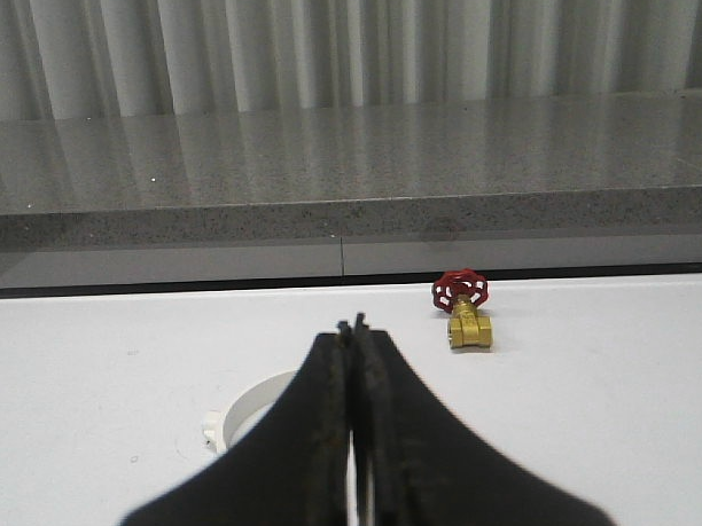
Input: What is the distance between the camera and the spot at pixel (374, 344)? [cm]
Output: The depth of the spot at pixel (374, 344) is 11.4 centimetres.
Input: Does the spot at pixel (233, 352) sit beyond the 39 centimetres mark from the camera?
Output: yes
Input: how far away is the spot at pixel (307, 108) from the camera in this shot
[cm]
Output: From the lens, the spot at pixel (307, 108) is about 108.2 centimetres away.
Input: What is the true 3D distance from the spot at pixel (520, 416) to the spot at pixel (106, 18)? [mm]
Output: distance from the spot at pixel (520, 416) to the spot at pixel (106, 18) is roughly 1024 millimetres
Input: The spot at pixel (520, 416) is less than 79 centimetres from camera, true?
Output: yes
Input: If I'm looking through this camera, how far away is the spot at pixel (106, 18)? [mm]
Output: Relative to the camera, the spot at pixel (106, 18) sits at a depth of 1037 millimetres.
